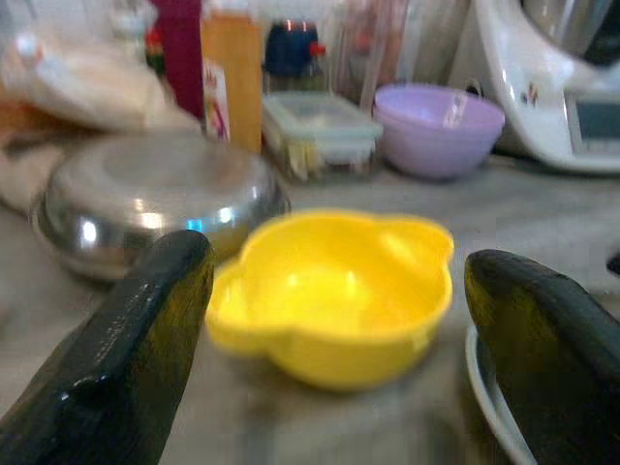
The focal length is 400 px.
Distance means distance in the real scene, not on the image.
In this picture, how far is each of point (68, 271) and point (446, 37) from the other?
61.4 centimetres

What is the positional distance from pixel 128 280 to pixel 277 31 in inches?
21.25

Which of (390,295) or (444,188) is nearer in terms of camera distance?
(390,295)

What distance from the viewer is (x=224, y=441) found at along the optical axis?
0.536ft

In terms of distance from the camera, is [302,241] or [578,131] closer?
[302,241]

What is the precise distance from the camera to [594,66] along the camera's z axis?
0.469 metres

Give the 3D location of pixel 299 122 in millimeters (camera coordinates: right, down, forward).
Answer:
(-12, -104, 383)

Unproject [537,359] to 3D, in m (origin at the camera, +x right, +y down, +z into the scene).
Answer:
(0.041, 0.024, 0.071)

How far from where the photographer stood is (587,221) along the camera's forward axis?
0.367m

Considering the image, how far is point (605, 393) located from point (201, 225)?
0.694ft

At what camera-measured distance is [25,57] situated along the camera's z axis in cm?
26.5

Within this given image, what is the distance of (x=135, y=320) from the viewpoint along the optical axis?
0.206 feet

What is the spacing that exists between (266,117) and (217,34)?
0.104 meters

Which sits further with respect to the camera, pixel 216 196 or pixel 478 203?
pixel 478 203

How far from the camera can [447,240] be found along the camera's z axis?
0.735ft

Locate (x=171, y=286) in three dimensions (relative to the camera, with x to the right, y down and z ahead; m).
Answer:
(-0.026, 0.011, 0.073)

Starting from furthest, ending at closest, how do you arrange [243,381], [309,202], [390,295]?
[309,202] → [390,295] → [243,381]

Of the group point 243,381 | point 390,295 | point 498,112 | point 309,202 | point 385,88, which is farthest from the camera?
point 385,88

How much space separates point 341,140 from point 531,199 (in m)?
0.203

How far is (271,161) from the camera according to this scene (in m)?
0.411

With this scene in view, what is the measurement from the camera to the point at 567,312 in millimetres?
66

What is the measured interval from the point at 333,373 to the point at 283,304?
0.209 feet

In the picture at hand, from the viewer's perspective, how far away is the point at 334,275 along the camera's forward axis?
0.840ft
